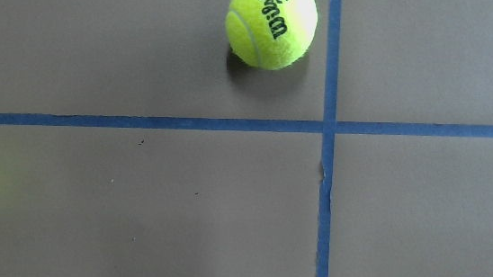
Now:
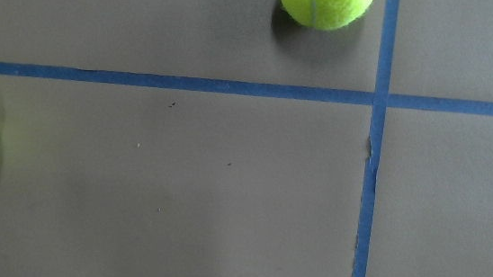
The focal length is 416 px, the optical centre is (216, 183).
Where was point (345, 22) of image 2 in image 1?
[288, 63]
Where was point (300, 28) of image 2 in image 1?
[251, 68]
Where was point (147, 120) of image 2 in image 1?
[120, 157]
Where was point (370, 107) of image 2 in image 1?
[320, 134]
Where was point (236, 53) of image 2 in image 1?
[196, 93]
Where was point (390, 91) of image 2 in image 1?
[337, 119]
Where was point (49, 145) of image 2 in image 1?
[31, 185]
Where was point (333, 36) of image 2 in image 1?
[282, 73]
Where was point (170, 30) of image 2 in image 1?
[135, 75]
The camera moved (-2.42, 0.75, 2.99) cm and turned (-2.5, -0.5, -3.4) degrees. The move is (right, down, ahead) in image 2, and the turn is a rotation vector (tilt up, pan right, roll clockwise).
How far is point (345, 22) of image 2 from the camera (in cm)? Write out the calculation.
Same point in image 1: (288, 63)
Lens distortion: small
Corrected for the turn = (288, 63) rotated by (2.5, 0.5, 3.4) degrees = (300, 48)
Shift in x = 300 - 345 = -45 px
Pixels from centre = 300 - 216 = 84 px
Depth = (focal length * move right - pixels from centre * move ahead) / shift = (416 * (-2.42) - 84 * 2.99) / (-45) = (-1006.72 - 251.16) / (-45) = -1257.88 / (-45) = 28.0 cm
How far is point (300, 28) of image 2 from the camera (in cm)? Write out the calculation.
Same point in image 1: (251, 68)
Lens distortion: small
Corrected for the turn = (251, 68) rotated by (2.5, 0.5, 3.4) degrees = (263, 51)
Shift in x = 263 - 300 = -37 px
Pixels from centre = 263 - 216 = 47 px
Depth = (focal length * move right - pixels from centre * move ahead) / shift = (416 * (-2.42) - 47 * 2.99) / (-37) = (-1006.72 - 140.53) / (-37) = -1147.25 / (-37) = 31.0 cm
